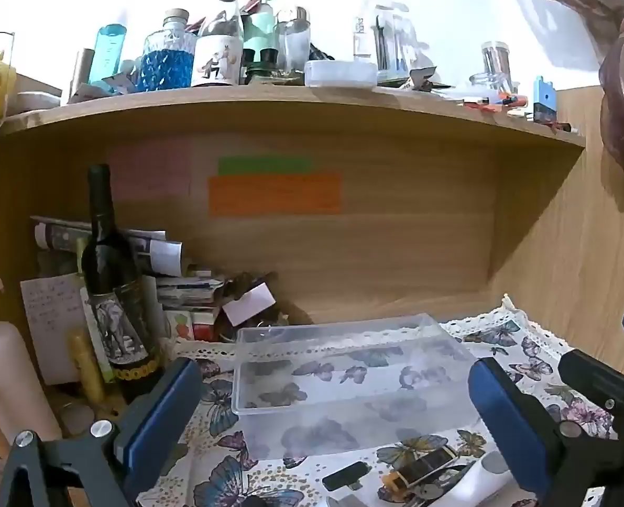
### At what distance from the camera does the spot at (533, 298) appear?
0.46 m

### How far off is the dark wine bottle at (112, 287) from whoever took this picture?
0.29 m

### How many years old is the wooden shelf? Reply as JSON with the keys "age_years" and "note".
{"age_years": null, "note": "The photo can't show how old the shelf is."}

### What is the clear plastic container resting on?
It is resting on a white cloth printed with butterflies.

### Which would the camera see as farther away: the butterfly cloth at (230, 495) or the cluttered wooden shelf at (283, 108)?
The cluttered wooden shelf

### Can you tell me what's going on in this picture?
A gripper's two blue-padded fingers reach toward a wooden shelf unit holding bottles, papers, a clear plastic container and assorted small items.

